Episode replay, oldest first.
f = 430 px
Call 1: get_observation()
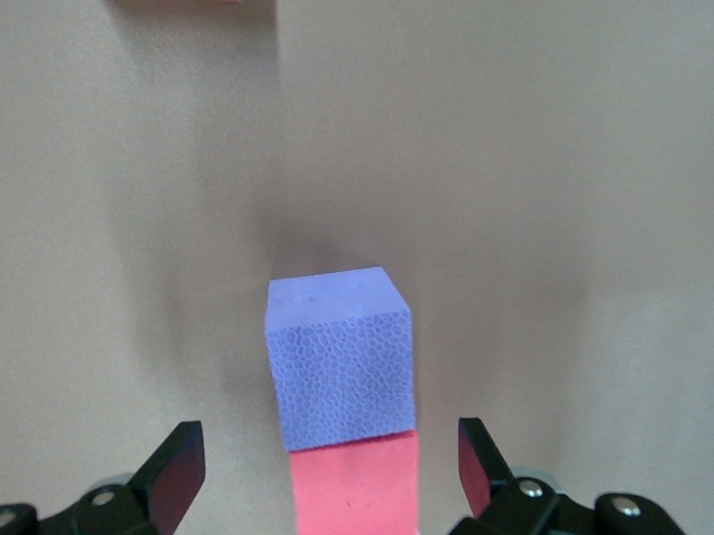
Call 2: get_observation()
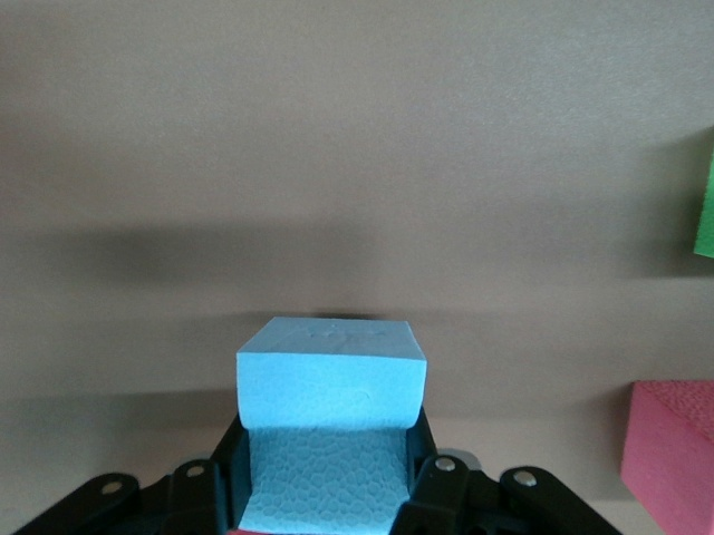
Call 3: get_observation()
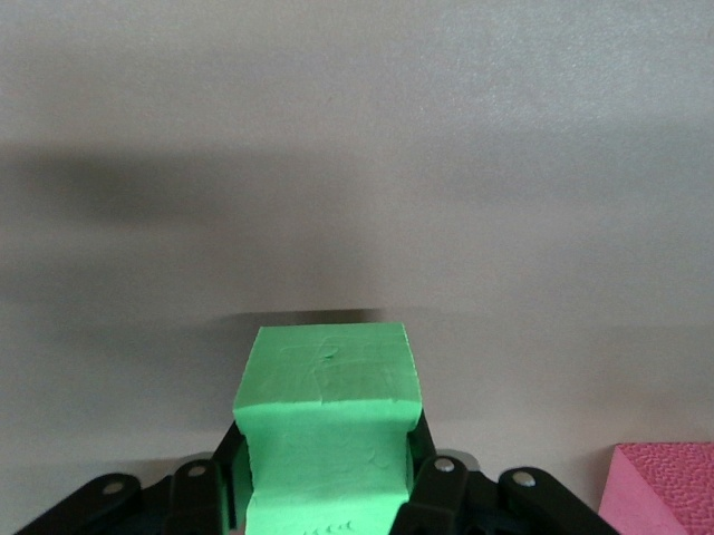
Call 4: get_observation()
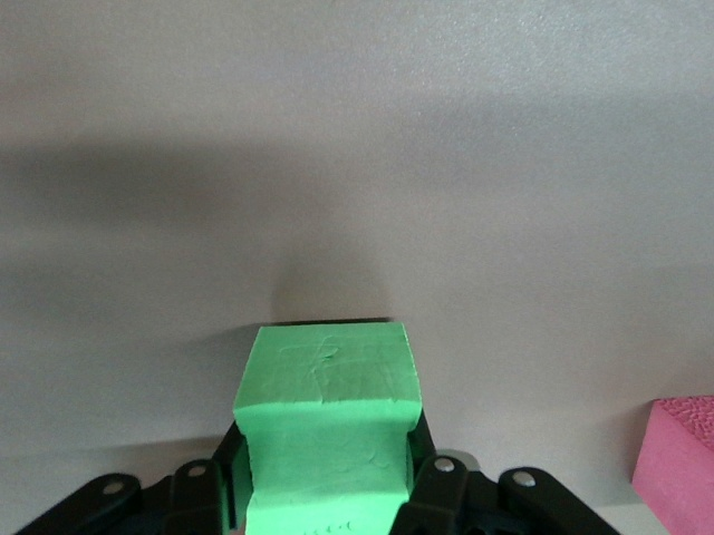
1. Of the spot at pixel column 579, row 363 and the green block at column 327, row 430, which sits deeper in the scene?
The spot at pixel column 579, row 363
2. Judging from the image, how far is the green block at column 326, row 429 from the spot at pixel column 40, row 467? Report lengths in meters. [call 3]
0.206m
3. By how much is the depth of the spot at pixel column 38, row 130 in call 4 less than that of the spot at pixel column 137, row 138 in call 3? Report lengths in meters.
0.025m
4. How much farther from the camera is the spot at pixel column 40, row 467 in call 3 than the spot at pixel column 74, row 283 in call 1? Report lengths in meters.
0.031m
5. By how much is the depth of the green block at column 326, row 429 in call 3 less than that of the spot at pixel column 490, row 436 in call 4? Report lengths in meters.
0.085m
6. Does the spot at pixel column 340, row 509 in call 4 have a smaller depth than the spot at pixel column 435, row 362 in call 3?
Yes
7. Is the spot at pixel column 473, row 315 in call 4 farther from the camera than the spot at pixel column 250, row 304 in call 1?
No
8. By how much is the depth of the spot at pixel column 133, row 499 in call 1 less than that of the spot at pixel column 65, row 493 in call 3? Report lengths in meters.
0.143m
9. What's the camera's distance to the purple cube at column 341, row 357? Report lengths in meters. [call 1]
0.168m
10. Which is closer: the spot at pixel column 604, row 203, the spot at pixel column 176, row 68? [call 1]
The spot at pixel column 176, row 68
